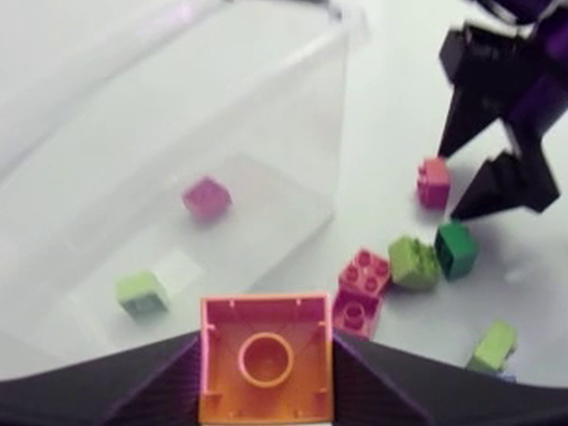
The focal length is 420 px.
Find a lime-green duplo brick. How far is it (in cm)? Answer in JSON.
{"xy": [412, 254], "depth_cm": 28.0}
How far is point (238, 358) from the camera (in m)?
0.100
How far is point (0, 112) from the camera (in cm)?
25.0
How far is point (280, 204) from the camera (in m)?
0.276
